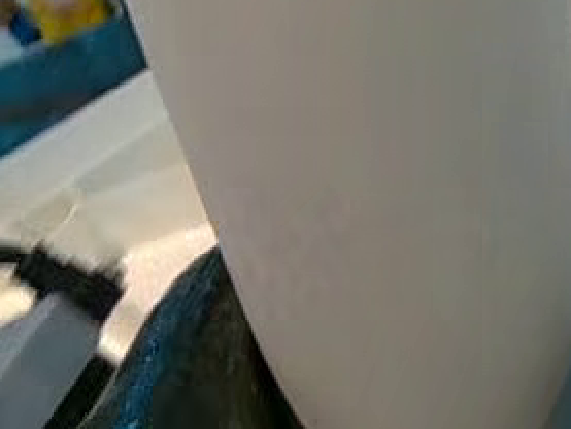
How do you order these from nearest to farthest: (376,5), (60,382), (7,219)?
(376,5) < (60,382) < (7,219)

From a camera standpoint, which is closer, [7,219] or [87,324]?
[87,324]

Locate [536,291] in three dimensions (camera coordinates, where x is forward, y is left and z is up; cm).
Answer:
(6.7, -2.0, -0.6)

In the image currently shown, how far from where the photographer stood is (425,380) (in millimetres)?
67

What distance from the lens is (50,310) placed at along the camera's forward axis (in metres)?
0.173

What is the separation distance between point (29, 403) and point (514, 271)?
125 mm

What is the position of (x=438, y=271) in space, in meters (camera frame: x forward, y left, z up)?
(0.063, -0.012, -0.004)

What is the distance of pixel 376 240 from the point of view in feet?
0.204

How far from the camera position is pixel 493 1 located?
0.192 feet

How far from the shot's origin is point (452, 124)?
6.0cm

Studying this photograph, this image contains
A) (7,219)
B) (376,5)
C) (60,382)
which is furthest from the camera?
(7,219)

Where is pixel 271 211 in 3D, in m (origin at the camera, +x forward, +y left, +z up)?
(0.064, 0.001, 0.000)

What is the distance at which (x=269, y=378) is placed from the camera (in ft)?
0.242

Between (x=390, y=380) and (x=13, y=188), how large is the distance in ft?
1.064

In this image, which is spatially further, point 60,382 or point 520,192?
point 60,382

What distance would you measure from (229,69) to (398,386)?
0.029 metres

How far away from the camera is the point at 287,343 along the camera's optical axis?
70 mm

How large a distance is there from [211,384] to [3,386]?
10.9 cm

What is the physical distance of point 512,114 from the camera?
6.1 cm

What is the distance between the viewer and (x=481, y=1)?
5.8 centimetres

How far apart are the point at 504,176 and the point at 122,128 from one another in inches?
13.66

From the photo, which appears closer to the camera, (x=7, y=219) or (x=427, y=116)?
(x=427, y=116)
